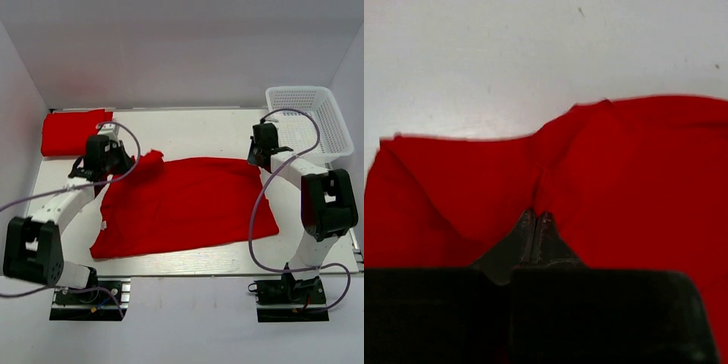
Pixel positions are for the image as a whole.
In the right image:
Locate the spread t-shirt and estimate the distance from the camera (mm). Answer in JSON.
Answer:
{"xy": [638, 174], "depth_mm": 327}

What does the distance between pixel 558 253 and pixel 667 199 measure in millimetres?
283

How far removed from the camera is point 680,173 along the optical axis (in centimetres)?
34.8

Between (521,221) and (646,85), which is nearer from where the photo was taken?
(521,221)

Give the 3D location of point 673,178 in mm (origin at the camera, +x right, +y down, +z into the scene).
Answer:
(149, -4, 345)

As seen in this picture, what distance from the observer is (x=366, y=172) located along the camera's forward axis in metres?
0.237

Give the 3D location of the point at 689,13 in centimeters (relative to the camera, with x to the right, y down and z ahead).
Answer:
(18.6, -21.7, 38.0)

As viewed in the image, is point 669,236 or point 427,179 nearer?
point 427,179

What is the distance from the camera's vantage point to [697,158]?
35.7 centimetres

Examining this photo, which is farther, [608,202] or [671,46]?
[671,46]

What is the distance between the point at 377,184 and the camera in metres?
0.237

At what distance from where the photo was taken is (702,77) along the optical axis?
0.380m

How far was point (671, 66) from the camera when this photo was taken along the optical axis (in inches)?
14.25

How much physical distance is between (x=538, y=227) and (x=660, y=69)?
31.6 cm

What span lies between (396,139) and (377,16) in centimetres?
10.5

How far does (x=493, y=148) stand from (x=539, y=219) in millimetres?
153

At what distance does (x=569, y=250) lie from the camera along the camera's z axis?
0.308ft

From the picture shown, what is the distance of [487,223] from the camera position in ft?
0.802
